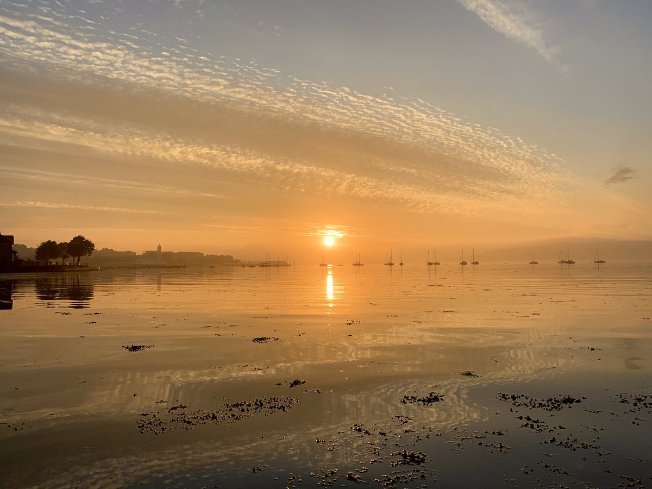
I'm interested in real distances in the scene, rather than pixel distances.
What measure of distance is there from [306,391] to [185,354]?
10571mm

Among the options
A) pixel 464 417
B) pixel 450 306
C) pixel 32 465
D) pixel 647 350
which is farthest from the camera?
pixel 450 306

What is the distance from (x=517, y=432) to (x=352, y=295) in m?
64.8

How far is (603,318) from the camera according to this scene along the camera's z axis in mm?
42812

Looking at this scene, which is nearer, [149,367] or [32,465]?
[32,465]

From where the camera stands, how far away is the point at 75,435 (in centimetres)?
1430

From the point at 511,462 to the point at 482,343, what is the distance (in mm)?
18653

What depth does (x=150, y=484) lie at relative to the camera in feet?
37.0

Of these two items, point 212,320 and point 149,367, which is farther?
point 212,320

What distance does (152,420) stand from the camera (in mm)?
15625

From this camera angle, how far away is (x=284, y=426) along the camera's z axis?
49.8ft

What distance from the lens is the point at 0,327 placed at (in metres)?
35.5

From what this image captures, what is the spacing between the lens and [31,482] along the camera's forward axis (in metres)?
11.3

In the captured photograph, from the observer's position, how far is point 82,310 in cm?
4841

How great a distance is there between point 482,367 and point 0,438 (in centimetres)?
2071

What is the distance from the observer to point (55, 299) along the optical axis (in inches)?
2399

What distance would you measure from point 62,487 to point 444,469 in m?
9.83

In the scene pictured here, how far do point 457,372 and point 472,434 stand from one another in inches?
319

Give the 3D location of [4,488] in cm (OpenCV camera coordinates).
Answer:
(-795, 603, 1105)

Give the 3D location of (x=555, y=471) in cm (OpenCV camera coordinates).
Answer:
(614, 609, 1198)

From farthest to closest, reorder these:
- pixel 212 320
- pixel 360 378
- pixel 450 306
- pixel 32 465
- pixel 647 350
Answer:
1. pixel 450 306
2. pixel 212 320
3. pixel 647 350
4. pixel 360 378
5. pixel 32 465

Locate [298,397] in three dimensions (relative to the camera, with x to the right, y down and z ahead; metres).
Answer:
(-1.12, 6.26, 18.28)

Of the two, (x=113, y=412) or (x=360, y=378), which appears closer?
(x=113, y=412)
